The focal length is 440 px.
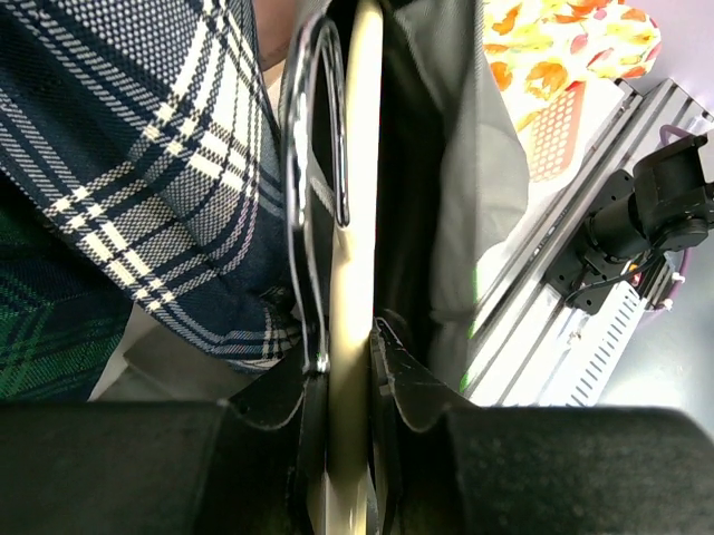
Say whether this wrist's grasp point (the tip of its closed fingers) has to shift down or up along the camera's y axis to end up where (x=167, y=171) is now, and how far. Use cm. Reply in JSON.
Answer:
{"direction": "up", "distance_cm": 4.1}

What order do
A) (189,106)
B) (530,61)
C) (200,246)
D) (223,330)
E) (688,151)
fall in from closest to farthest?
(189,106)
(200,246)
(223,330)
(688,151)
(530,61)

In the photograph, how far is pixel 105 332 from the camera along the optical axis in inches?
6.51

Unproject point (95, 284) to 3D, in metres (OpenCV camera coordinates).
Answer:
(-0.091, 0.005, 0.148)

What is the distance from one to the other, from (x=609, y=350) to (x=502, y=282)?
13.8 cm

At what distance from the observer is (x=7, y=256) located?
13.6 centimetres

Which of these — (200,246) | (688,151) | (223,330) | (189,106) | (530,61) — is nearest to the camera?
(189,106)

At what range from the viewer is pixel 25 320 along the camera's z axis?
0.128 metres

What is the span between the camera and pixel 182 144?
3.58 inches

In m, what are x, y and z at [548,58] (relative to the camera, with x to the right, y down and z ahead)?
(0.194, -0.218, 0.441)

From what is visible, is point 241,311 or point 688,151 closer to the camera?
point 241,311

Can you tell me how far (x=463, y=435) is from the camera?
36mm

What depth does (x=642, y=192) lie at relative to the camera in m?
0.409

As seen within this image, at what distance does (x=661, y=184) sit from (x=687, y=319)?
21.1 cm

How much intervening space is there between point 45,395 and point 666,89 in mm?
792

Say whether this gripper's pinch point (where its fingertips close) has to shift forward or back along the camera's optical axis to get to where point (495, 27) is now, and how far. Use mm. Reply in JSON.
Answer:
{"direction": "forward", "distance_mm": 317}

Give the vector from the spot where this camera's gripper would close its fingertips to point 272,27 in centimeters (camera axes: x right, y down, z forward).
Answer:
(-3.6, -12.7, 4.1)

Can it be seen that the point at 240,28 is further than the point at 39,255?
No

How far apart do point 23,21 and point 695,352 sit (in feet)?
2.047

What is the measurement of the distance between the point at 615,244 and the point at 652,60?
203 millimetres

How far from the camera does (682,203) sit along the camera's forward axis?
0.368 m

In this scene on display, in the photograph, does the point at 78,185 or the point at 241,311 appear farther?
the point at 241,311

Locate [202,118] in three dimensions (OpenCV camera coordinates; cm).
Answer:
(-3.3, -3.2, 9.1)

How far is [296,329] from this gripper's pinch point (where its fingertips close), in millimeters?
23

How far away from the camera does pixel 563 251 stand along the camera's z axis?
485 mm

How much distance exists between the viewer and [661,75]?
631mm

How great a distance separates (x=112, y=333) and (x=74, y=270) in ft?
0.106
